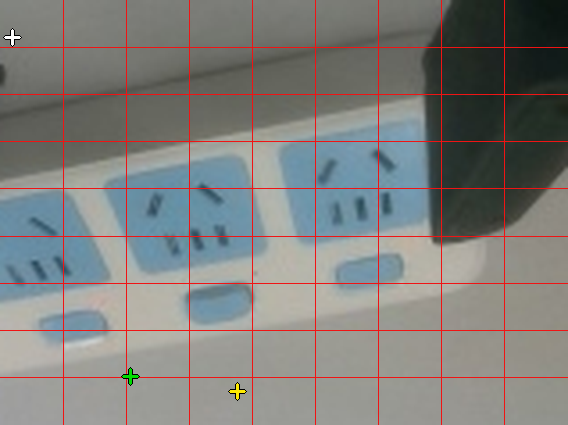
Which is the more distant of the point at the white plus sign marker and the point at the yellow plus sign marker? the point at the yellow plus sign marker
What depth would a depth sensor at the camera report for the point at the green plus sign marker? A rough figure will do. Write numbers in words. two hundred eighty-four millimetres
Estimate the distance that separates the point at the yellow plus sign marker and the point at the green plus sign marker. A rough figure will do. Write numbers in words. forty-one millimetres
